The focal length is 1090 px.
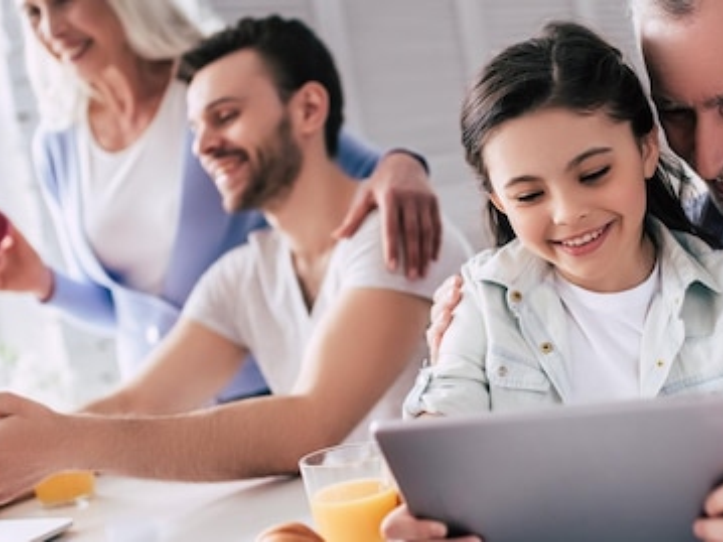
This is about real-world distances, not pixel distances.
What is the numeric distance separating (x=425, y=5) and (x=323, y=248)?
0.74 m

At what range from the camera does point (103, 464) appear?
1545 mm

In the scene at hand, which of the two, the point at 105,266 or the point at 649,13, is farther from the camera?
the point at 105,266

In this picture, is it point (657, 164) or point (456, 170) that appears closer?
point (657, 164)

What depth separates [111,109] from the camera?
8.12ft

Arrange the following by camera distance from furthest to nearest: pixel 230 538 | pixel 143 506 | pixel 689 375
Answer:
pixel 143 506, pixel 230 538, pixel 689 375

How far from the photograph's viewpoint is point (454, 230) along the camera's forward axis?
214cm

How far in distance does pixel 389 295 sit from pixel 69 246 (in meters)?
0.99

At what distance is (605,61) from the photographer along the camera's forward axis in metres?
1.16

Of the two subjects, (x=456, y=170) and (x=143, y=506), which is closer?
(x=143, y=506)

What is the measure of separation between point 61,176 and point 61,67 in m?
0.25

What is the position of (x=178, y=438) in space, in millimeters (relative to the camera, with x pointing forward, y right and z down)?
(1597, -266, 243)

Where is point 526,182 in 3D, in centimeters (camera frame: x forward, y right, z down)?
(112, 17, -9)

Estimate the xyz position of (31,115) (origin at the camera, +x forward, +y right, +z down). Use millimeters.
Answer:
(2564, -765, -360)

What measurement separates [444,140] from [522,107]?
4.71 feet

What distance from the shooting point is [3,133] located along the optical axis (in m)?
2.50

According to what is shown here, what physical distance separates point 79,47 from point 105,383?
2.60 ft

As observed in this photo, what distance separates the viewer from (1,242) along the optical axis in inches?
91.2

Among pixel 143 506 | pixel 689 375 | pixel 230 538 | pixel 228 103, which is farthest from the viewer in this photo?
pixel 228 103

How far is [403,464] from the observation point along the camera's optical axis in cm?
88

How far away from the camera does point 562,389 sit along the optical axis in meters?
1.18

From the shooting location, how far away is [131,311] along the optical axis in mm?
2500

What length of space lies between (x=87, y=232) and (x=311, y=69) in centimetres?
64
